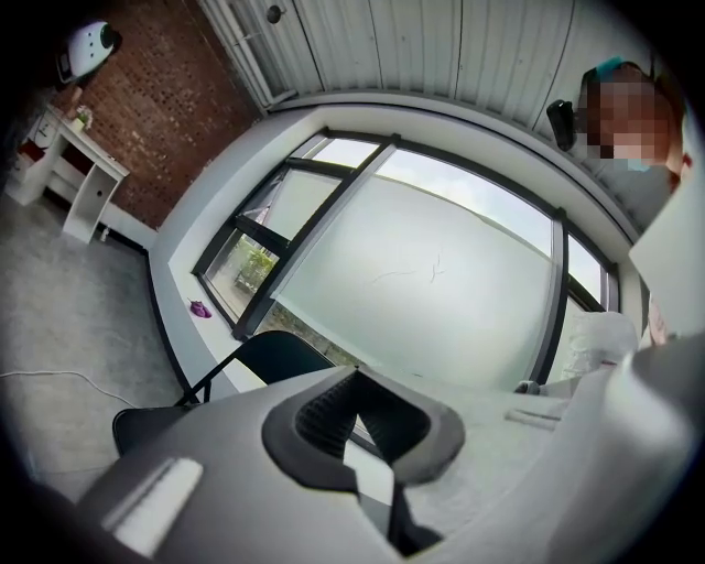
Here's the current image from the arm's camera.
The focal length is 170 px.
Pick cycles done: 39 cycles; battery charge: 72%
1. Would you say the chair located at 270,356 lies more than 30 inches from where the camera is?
Nope.
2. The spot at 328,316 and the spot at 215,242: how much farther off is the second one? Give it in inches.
12.7
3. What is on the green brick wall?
The brick wall is reddish-brown, not green; a white device is on it.
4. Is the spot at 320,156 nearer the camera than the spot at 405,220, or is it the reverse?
spot at 405,220
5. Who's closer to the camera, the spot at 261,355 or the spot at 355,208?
spot at 261,355
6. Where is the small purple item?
On the white ledge by the window.
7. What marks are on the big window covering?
It has a few thin, dark, crack-like or branching lines near its middle.
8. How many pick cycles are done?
39 cycles
